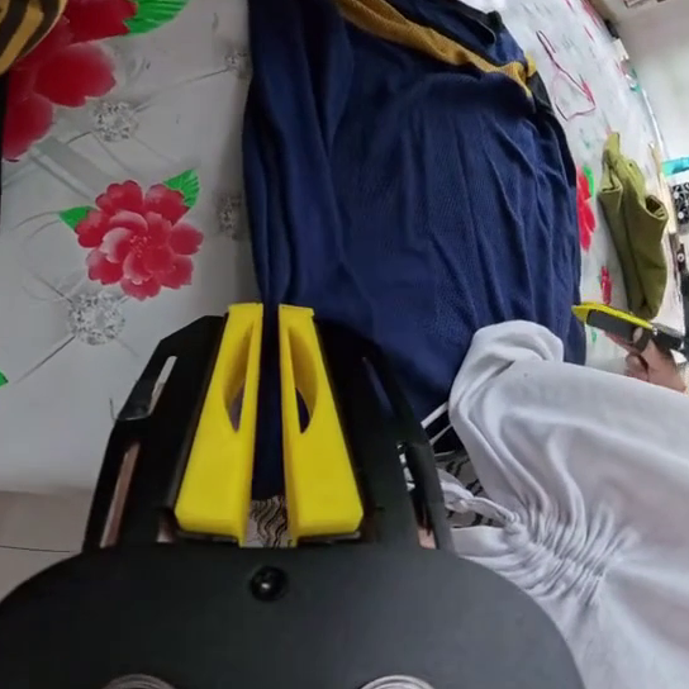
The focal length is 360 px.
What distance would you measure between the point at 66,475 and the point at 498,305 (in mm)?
400

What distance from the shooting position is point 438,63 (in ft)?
1.046

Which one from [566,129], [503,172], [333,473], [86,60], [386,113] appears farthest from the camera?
[566,129]

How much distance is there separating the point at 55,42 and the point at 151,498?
0.999 feet

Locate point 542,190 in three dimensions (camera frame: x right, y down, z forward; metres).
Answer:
(0.284, -0.201, 0.431)

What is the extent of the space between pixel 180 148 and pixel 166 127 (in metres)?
0.020

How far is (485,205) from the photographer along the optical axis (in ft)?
1.156

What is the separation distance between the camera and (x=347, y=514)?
6.6cm

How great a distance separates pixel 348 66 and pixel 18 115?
0.884 ft

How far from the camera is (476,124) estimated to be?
1.150 ft

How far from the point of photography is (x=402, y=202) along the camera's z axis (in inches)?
11.48

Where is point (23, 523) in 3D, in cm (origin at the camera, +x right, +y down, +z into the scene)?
(-90.7, 57.9, 69.4)

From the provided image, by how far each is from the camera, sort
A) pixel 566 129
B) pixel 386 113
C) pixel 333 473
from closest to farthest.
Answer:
1. pixel 333 473
2. pixel 386 113
3. pixel 566 129

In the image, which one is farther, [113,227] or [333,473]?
[113,227]

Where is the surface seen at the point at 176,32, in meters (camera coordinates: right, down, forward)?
(-0.119, -0.241, 0.185)

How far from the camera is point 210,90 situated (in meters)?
0.206

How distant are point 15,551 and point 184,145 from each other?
4.166 ft

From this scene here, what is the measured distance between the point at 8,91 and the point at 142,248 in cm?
15.6

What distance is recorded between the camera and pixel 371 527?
0.065 meters

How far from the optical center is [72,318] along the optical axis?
0.547 feet

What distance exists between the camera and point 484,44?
0.397m

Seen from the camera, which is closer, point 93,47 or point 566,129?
point 93,47
